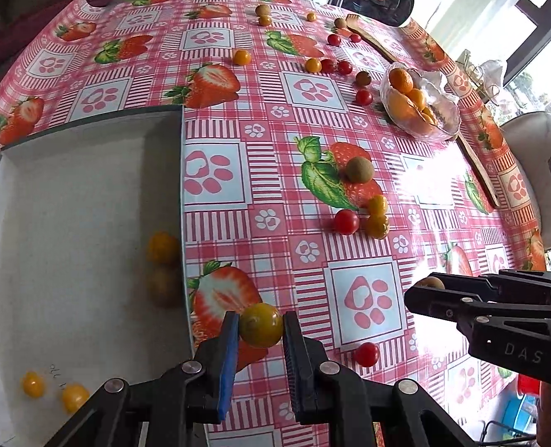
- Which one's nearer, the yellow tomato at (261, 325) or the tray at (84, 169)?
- Between the yellow tomato at (261, 325) and the tray at (84, 169), the one closer to the camera is the yellow tomato.
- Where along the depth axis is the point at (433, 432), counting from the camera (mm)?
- The camera sees the point at (433, 432) at a depth of 43mm.
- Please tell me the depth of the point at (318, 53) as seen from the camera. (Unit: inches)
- The z-distance from the camera to the point at (318, 53) is 12.8in.
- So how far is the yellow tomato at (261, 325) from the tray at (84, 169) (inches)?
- In the real scene, the yellow tomato at (261, 325) and the tray at (84, 169) are separated by 8.2in, point to point.
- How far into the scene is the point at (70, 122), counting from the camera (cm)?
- From the viewpoint of this photo, the point at (70, 122) is 16.2cm away.
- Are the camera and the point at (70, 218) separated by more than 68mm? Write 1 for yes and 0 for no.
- 1
